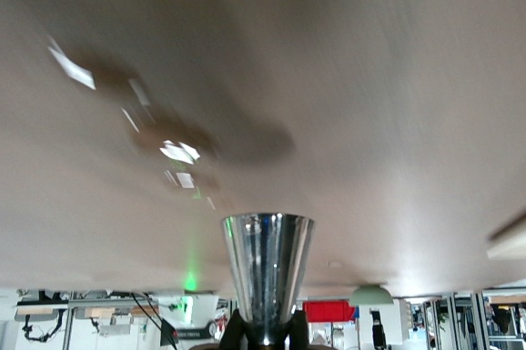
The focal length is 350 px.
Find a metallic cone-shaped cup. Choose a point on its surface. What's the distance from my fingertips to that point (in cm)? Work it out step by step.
Where the fingertips would meet: at (268, 343), depth ≈ 16.4 cm
Metallic cone-shaped cup: at (268, 245), depth ≈ 12.9 cm
Forward = object depth − fingertip depth = 12.9 − 16.4 = -3.5 cm
Right of the fingertips ≈ 0.2 cm
Down from the fingertips ≈ -5.0 cm
Total distance = √(forward² + right² + down²) = √((-3.5)² + 0.2² + (-5.0)²) = 6.1 cm
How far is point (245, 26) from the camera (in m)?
0.08
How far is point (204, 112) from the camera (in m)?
0.12
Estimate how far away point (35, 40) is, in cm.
8.6
